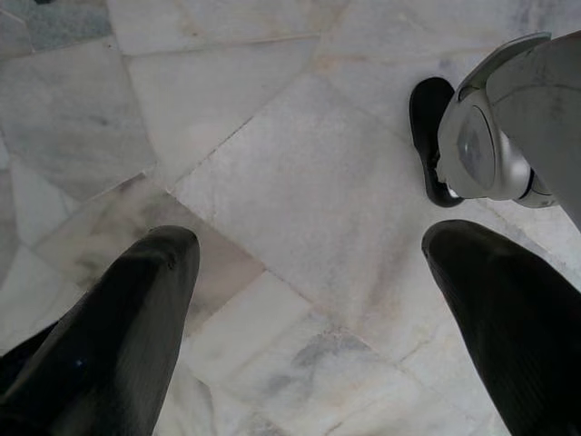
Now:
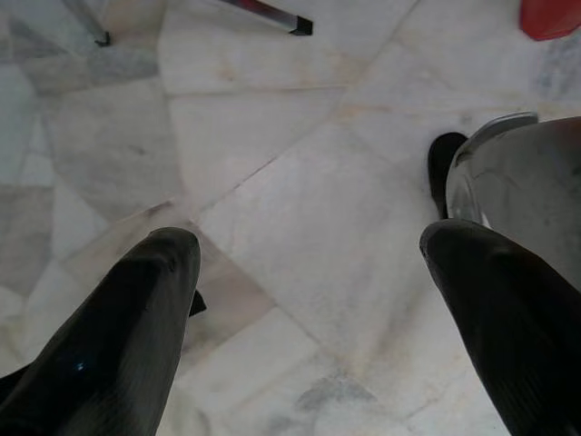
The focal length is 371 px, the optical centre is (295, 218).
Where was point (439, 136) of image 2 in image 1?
[420, 83]
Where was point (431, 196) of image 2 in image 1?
[414, 146]
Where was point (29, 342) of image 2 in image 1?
[9, 333]
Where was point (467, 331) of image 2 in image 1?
on the gripper
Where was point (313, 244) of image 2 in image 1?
[298, 205]
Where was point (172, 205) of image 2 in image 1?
[145, 178]
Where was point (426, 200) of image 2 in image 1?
[409, 150]
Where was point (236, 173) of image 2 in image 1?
[210, 137]
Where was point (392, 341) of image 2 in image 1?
[383, 292]
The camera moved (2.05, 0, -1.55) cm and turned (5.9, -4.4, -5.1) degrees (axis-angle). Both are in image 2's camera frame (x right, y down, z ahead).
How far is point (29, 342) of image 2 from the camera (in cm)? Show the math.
In image 1: (9, 333)
Lens distortion: small
Without the rotation = (9, 333) rotated by (-5.9, 4.4, 5.1) degrees = (33, 344)
Shift in x = 33 - 29 = 4 px, too small to triangulate
Depth ≈ 91.8 cm
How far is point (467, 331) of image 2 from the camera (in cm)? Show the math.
In image 1: it moves with the camera, so can't triangulate
Depth ≈ 8.3 cm
